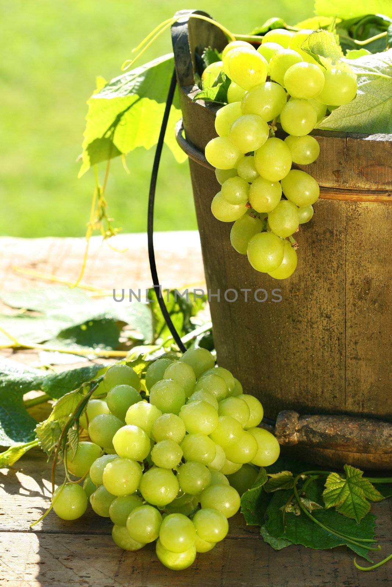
Can you estimate how wide the green grape at 264,101 actually is, in centimeters? Return JSON. Answer: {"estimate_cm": 2.3}
How wide is the green leaf at 130,114, for grasping purposes, in centimeters? Return JSON. Answer: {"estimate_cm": 10.1}
